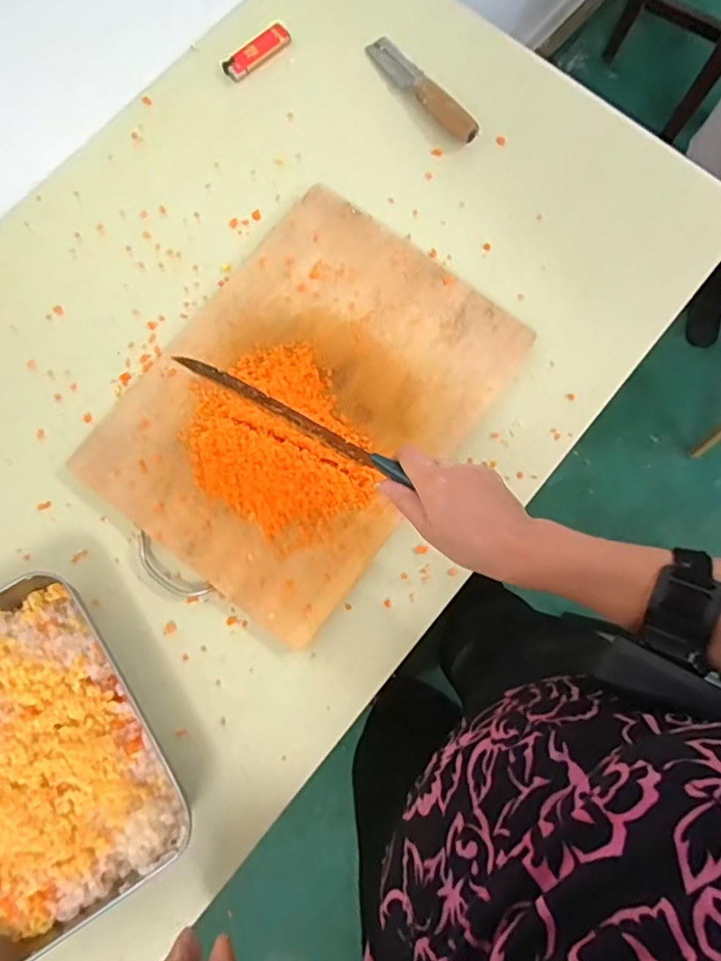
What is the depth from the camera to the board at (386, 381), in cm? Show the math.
Edges: (425, 254), (186, 566)
Physical size parallel to the image plane ≈ 37.4 cm
Size in pixels = √((425 - 186)² + (566 - 254)²) = 393 px
Focal length ≈ 580 px
Distance from the camera = focal length × physical size / size in pixels = 580 × 37.4 / 393 = 55.2 cm
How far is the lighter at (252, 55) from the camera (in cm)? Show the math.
Edges: (225, 75), (286, 29)
Physical size parallel to the image plane ≈ 8.3 cm
Size in pixels = √((286 - 225)² + (75 - 29)²) = 76 px
Distance from the camera = focal length × physical size / size in pixels = 580 × 8.3 / 76 = 63.3 cm
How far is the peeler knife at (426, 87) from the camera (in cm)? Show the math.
Edges: (369, 44), (474, 139)
Physical size parallel to the image plane ≈ 15.0 cm
Size in pixels = √((474 - 369)² + (139 - 44)²) = 142 px
Distance from the camera = focal length × physical size / size in pixels = 580 × 15.0 / 142 = 61.3 cm
